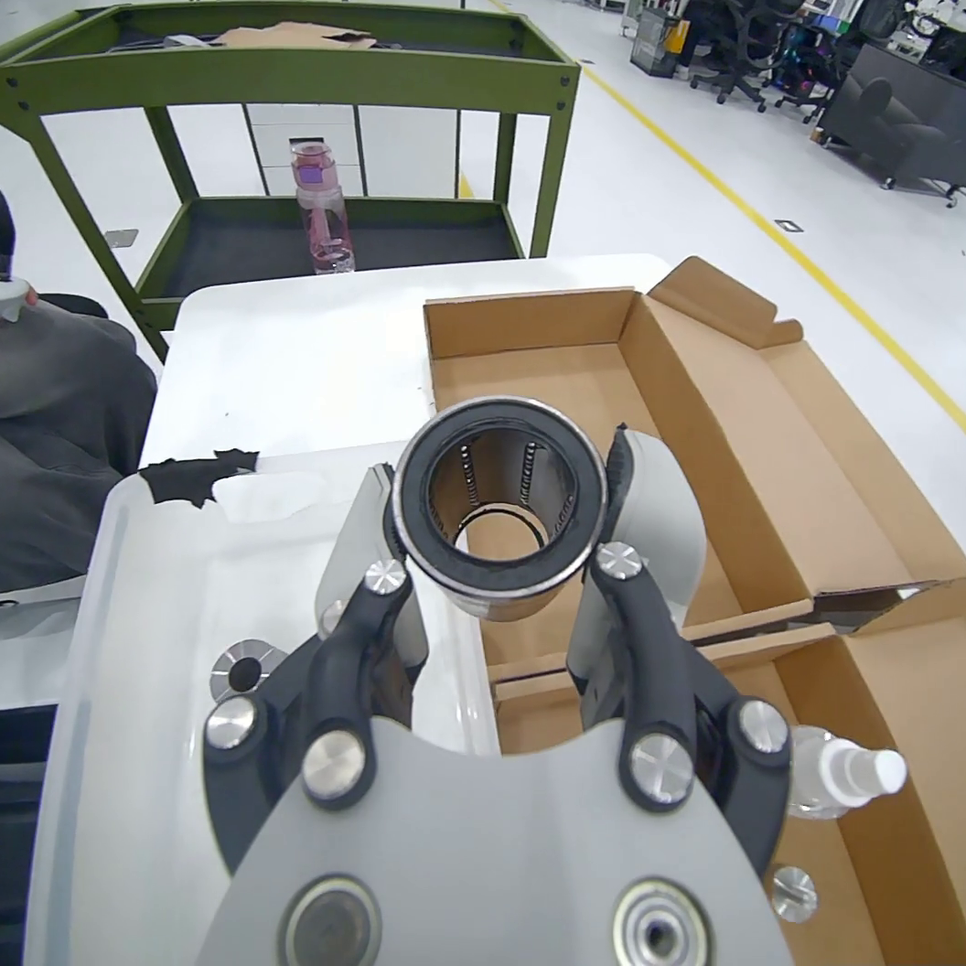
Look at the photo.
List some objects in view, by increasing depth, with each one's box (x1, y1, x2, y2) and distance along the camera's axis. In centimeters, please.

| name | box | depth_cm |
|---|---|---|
| silver flanged metal part | [302, 729, 366, 802] | 5.6 |
| silver flanged metal part | [629, 733, 694, 805] | 5.6 |
| silver flanged metal part | [204, 695, 257, 750] | 6.7 |
| silver flanged metal part | [739, 699, 789, 754] | 6.8 |
| silver flanged metal part | [596, 541, 643, 580] | 9.0 |
| silver flanged metal part | [771, 866, 818, 924] | 19.7 |
| white plastic tray | [25, 443, 499, 966] | 21.8 |
| silver flanged metal part | [209, 639, 286, 703] | 24.4 |
| pink water bottle | [292, 142, 355, 274] | 69.5 |
| black office chair | [690, 0, 801, 113] | 317.4 |

